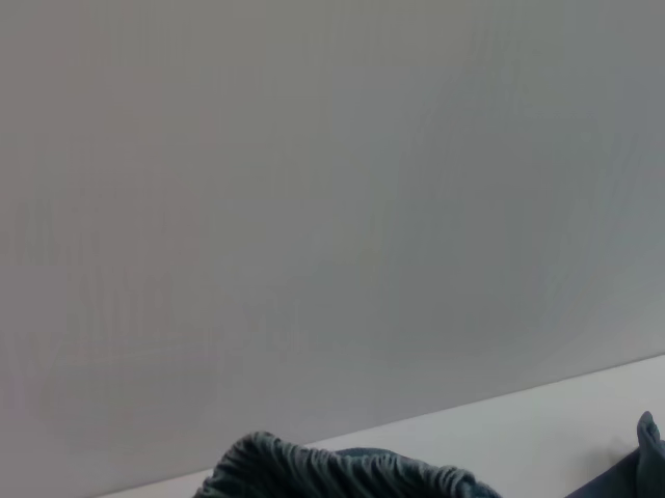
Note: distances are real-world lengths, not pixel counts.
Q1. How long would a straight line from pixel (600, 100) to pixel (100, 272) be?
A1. ~32.8 centimeters

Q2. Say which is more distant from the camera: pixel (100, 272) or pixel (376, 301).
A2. pixel (376, 301)

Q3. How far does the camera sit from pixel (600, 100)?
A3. ~41.8 centimeters

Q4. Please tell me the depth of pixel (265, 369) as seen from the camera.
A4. ~41.7 centimeters

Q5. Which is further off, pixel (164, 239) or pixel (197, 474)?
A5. pixel (197, 474)

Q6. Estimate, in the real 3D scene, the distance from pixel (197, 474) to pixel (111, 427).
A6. ~7.8 centimeters

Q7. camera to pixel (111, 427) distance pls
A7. ~39.2 centimeters

